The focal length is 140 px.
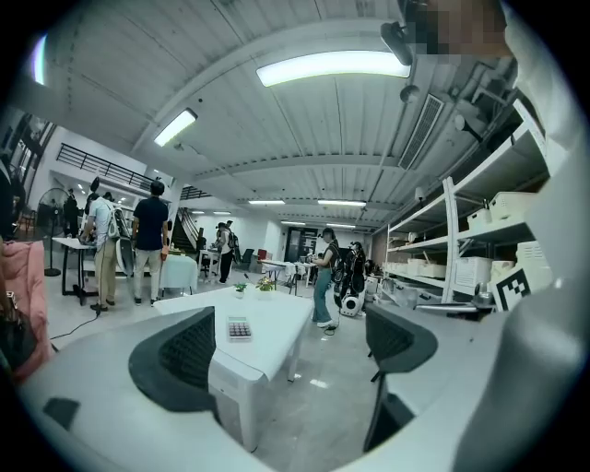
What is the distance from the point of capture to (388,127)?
4.490 ft

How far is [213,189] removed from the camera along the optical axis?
13.670 ft

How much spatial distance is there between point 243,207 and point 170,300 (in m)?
4.75

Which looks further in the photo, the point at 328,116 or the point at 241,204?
the point at 241,204

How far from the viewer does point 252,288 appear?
1073 mm

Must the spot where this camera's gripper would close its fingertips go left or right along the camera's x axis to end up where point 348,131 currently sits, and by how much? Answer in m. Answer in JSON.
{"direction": "right", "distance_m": 0.778}

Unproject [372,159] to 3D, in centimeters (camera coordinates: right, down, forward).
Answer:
(132.4, -134.6, 197.9)

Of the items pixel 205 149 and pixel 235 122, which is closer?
pixel 235 122

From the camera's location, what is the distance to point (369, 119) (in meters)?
1.35

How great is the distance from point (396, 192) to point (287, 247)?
3783 millimetres

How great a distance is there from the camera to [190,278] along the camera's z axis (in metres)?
2.20

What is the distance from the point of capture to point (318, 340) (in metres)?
1.66

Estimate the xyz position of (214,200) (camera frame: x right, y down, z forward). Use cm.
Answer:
(-296.9, -141.9, 466.2)

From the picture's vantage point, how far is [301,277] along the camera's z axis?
5744mm

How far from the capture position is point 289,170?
2952 millimetres

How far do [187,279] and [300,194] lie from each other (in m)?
3.67

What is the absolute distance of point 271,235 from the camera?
15.886ft

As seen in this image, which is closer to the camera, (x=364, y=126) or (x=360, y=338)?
(x=364, y=126)

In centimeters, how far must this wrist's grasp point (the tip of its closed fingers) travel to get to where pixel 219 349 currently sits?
46.2

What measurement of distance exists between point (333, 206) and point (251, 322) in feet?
14.35

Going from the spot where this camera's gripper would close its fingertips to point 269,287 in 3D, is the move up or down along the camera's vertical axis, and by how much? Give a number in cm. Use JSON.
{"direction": "down", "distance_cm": 26.2}

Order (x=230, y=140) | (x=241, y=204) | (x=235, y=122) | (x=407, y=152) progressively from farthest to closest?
1. (x=241, y=204)
2. (x=230, y=140)
3. (x=235, y=122)
4. (x=407, y=152)

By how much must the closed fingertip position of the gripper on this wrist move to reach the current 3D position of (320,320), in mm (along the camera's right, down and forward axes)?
(427, 1318, 2007)

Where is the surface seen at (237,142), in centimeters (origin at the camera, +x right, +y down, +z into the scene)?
(-105.0, -177.9, 216.4)

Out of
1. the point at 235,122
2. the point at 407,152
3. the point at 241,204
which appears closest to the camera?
the point at 407,152

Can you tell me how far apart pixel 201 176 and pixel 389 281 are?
17.251ft

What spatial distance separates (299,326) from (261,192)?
14.567 ft
